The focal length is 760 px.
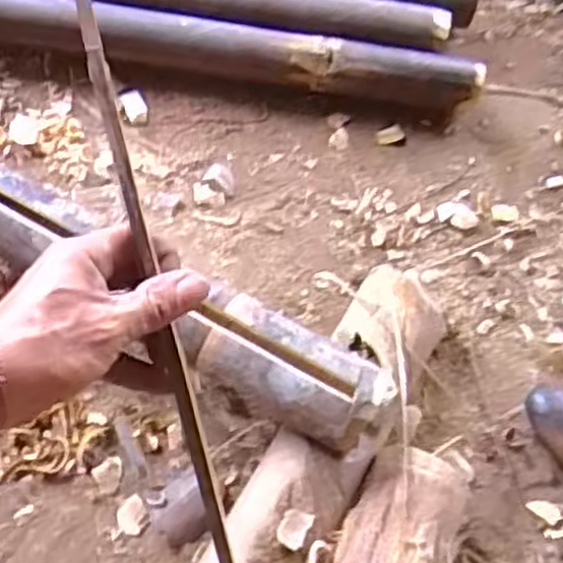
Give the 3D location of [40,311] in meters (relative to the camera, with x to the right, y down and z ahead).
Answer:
(-0.112, 0.014, 0.344)

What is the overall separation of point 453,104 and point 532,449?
308mm

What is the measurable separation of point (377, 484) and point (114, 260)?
26.4 centimetres

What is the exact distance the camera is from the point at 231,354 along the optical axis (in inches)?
20.49

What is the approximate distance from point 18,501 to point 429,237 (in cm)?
39.5

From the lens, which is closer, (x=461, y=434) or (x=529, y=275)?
(x=461, y=434)

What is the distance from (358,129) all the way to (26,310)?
44.3 centimetres

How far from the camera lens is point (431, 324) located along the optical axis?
0.607 meters

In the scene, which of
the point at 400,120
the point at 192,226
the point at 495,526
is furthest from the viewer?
the point at 400,120

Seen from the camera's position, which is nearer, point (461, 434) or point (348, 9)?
point (461, 434)

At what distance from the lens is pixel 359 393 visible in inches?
20.07

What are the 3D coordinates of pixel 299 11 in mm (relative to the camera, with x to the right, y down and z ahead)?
(17, -256, 706)

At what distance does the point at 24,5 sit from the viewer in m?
0.670

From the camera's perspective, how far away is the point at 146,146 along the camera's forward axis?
673 mm

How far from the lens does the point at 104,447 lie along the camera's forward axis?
0.564m

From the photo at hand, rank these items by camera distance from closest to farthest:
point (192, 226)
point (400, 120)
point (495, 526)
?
point (495, 526), point (192, 226), point (400, 120)

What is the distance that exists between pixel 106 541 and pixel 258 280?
230mm

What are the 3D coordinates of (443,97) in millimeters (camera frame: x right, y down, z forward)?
(148, -171, 707)

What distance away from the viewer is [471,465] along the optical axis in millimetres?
602

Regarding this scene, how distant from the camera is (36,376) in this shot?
0.335 m

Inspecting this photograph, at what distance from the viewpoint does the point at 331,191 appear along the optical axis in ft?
2.228

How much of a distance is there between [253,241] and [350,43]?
0.210m

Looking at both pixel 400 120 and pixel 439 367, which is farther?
pixel 400 120
